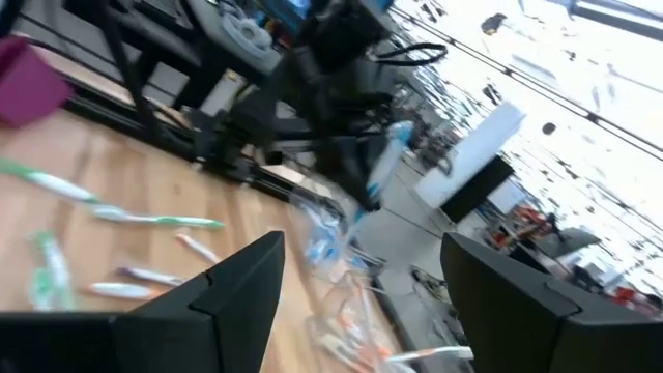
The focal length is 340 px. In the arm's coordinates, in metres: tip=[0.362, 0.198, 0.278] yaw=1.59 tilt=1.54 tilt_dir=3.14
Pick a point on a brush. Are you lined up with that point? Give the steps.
Brush: at (379, 166)
Where the gripper would land if it went straight down: below the image
Offset right in the image ≈ 0.064 m
Offset up in the image ≈ 0.239 m
Image right, in the arm's axes = (cos(yaw), sin(yaw)) = (cos(1.59), sin(1.59)) = (-0.019, 1.000)
Image up, in the arm's axes = (-sin(yaw), cos(yaw)) = (-1.000, -0.019)
Move = offset right × image right + offset up × image up = 0.064 × (-0.019, 1.000) + 0.239 × (-1.000, -0.019) = (-0.240, 0.059) m
Goal = tip + move = (0.362, 0.198) + (-0.240, 0.059) = (0.122, 0.257) m
Distance to move = √((-0.240)² + 0.059²) = 0.247 m
Lined up (within 0.02 m)? 0.247 ≥ 0.02, so no
